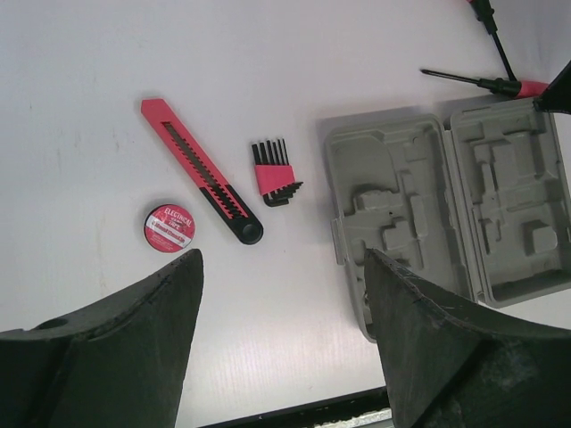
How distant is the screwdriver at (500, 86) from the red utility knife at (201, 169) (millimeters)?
321 millimeters.
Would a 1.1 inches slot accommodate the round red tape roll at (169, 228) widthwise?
Nope.
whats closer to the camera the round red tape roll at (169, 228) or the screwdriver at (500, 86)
The round red tape roll.
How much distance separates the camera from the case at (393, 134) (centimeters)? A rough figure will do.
34 centimeters.
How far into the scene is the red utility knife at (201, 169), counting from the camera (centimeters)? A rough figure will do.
31 centimeters.
